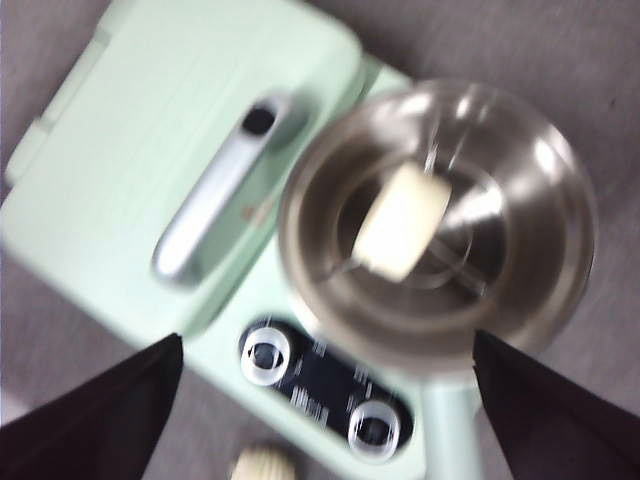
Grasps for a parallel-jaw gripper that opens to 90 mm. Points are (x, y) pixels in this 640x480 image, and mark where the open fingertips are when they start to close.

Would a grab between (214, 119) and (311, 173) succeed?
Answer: No

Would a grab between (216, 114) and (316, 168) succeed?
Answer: No

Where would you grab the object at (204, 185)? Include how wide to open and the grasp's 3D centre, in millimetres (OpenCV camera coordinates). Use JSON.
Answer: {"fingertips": [[202, 161], [269, 208]], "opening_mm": 51, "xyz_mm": [-56, -33, 273]}

